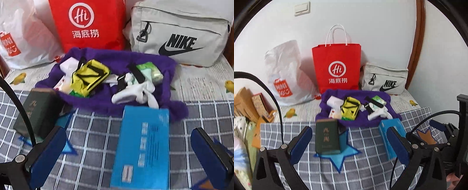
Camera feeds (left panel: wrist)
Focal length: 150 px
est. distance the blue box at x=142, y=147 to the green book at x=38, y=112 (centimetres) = 22.7
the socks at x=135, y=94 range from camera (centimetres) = 30.2
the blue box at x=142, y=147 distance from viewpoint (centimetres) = 22.4
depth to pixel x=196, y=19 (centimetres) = 35.5
